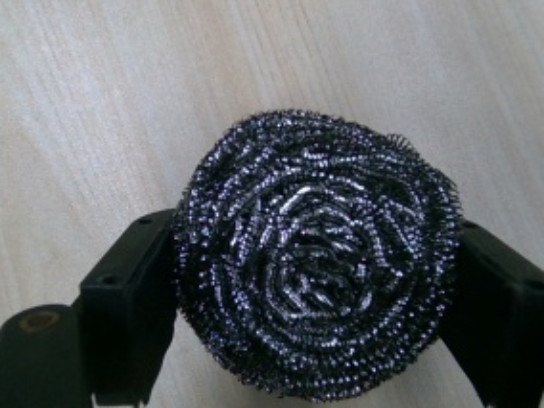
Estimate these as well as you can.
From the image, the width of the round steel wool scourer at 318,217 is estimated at 0.05 m.
